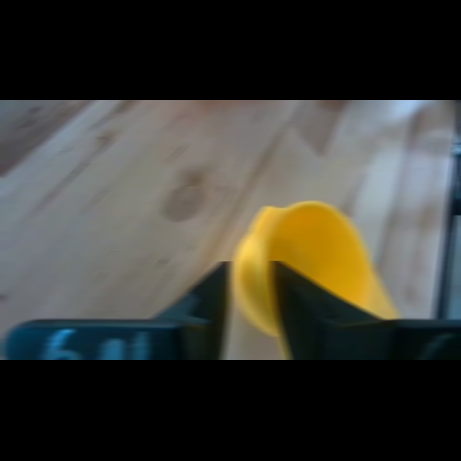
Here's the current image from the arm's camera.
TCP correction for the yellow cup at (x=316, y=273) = right by 4.0 centimeters / down by 1.6 centimeters
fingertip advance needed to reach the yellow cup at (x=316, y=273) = 2.6 centimeters
